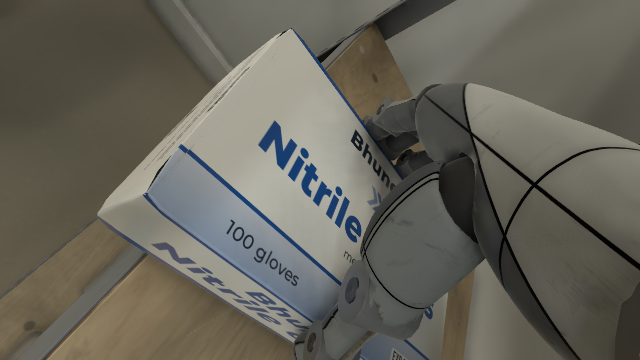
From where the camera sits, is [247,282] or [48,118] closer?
[247,282]

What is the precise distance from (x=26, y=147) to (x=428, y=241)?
0.800 meters

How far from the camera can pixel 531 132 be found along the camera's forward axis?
70mm

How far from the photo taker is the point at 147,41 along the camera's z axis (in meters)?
0.818

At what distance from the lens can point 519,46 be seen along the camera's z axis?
21.87 inches

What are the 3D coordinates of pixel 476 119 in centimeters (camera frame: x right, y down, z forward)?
(4.4, -1.7, 8.7)

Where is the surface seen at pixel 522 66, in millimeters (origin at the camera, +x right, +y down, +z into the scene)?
(373, -209, 574)

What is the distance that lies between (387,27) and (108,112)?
647 mm

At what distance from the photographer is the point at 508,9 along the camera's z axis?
0.528 meters

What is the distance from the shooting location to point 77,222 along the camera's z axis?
64.1 cm

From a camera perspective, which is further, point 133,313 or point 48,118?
point 48,118

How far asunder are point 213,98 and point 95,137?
718 mm

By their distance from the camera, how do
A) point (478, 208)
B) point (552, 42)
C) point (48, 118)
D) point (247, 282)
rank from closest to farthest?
point (478, 208) → point (247, 282) → point (552, 42) → point (48, 118)

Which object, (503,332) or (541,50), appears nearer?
(503,332)

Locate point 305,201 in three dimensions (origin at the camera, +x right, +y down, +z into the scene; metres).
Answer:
(-0.007, 0.010, 0.145)

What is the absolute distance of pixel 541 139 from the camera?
0.067m

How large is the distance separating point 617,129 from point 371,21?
1.688 feet

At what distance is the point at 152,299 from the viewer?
182 millimetres

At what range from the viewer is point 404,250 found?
0.284ft

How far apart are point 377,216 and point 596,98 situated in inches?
26.83

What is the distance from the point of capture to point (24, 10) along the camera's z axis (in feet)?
2.114

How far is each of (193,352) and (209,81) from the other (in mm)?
876

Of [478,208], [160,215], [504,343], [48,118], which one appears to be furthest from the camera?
[48,118]
